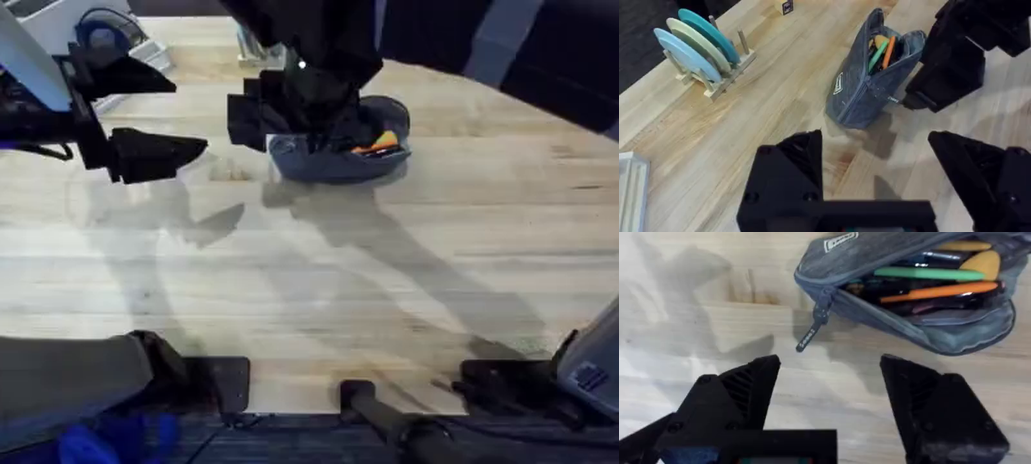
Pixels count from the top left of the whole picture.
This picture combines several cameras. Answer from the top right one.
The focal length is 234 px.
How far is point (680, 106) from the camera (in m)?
0.408
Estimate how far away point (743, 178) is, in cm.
35.6
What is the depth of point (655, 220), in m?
0.322
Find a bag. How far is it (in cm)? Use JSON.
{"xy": [873, 77], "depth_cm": 35.2}
